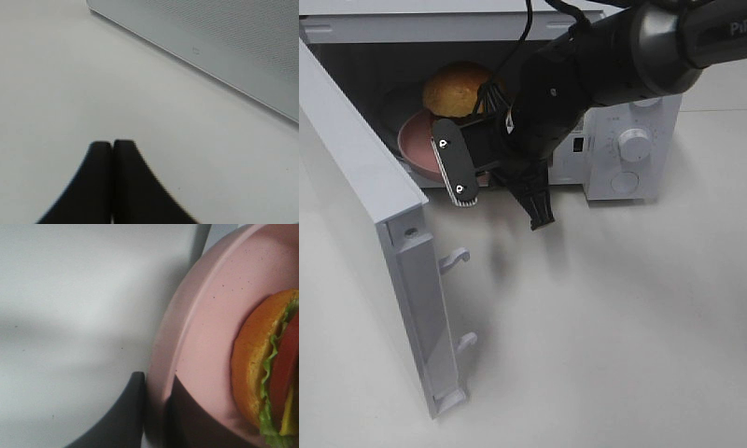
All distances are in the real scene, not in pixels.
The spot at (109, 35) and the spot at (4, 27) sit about 9.3cm from each other.
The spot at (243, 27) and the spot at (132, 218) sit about 22.3cm from each other.
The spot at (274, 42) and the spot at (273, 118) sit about 7.1cm from each other.
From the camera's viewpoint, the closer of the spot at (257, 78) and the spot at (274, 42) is the spot at (274, 42).
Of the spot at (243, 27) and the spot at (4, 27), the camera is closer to the spot at (243, 27).
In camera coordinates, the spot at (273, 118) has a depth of 33.4cm.
